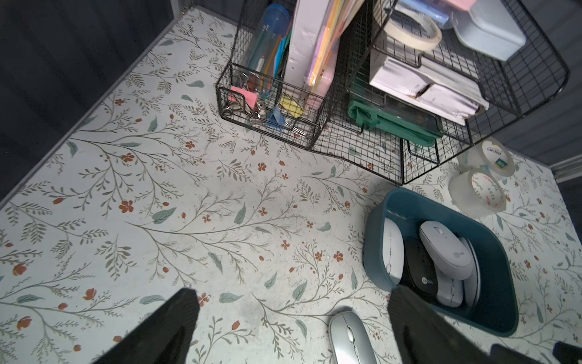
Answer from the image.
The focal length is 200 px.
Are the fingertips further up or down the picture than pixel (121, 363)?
Up

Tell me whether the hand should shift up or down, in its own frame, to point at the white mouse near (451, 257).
Down

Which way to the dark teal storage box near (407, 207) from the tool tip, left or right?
Right

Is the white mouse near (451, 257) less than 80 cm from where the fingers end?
Yep

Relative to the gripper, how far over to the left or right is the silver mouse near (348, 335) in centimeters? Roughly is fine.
Right: 8 cm

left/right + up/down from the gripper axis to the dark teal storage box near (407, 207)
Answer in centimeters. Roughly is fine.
Right: 22 cm / down: 13 cm

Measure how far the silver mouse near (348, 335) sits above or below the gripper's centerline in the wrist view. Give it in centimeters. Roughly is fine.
Down: 22 cm

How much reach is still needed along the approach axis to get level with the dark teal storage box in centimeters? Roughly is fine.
About 26 cm

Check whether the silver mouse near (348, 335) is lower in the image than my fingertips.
Yep

